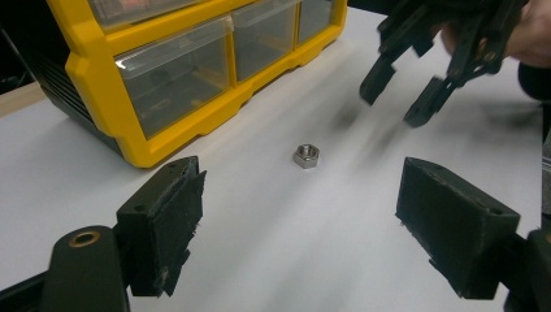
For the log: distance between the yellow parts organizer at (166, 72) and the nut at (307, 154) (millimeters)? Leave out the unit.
145
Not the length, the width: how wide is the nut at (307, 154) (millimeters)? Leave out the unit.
22
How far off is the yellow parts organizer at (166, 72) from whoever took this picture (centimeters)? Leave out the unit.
23.8
